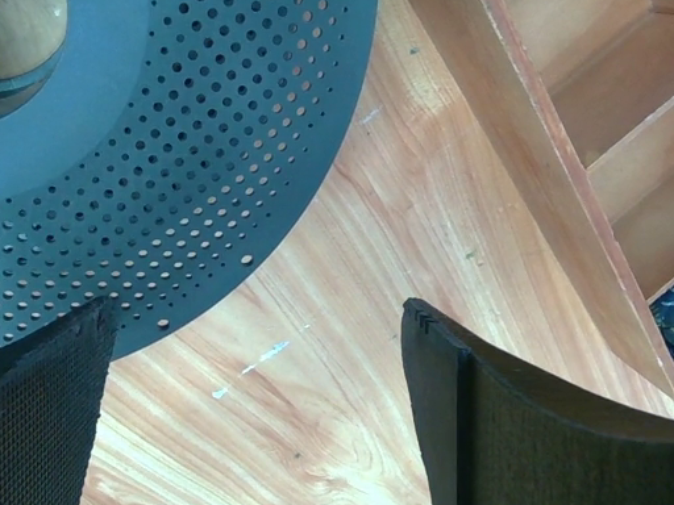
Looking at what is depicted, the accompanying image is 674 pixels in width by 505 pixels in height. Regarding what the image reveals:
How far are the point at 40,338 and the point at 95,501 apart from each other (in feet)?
0.646

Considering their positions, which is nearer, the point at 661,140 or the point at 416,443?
the point at 661,140

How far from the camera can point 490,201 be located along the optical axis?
0.268 metres

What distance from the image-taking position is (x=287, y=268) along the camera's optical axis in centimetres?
24.3

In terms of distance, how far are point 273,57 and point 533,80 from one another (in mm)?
97

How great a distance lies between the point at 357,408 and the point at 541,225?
12.9 centimetres

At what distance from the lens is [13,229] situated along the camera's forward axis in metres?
0.128

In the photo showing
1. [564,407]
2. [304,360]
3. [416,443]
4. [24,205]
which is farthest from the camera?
[416,443]

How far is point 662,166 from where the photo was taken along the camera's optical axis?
0.961 ft

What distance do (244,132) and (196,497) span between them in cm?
21.9

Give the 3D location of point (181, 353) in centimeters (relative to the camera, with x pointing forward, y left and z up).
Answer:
(24.3, 6.8, -4.4)

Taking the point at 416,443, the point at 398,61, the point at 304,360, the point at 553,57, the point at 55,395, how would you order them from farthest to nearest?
the point at 416,443, the point at 304,360, the point at 553,57, the point at 398,61, the point at 55,395

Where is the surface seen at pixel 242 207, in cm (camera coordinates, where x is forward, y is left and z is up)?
(14.7, 2.5, 1.2)

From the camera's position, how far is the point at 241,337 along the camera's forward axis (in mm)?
251

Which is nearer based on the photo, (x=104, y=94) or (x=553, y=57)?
(x=104, y=94)

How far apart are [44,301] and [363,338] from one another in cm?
16.7

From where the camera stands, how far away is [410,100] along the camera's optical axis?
229 mm

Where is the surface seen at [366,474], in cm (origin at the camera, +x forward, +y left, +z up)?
(32.5, -1.6, -12.5)

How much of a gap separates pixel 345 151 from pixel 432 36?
0.054 metres

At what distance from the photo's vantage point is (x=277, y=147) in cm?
14.3

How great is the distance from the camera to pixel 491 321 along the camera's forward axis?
1.001 ft

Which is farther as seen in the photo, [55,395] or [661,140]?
[661,140]

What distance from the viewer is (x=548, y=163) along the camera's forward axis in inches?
8.63
